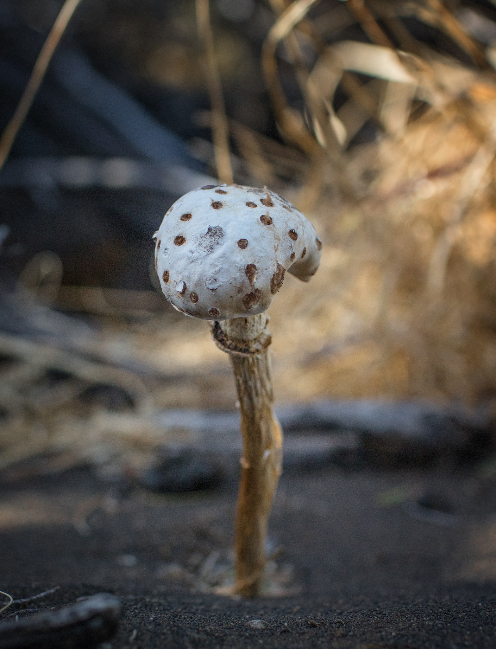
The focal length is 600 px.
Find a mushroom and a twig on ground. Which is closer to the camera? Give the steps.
Mushroom: pixel (235, 298), depth ≈ 14.9 cm
Twig on ground: pixel (35, 596), depth ≈ 17.4 cm
Comparison: 14.9 < 17.4
Answer: mushroom
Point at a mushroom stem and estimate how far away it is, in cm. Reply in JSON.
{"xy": [254, 450], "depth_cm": 19.0}
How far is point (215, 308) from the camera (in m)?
0.150
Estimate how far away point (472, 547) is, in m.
0.241
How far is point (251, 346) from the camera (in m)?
0.174
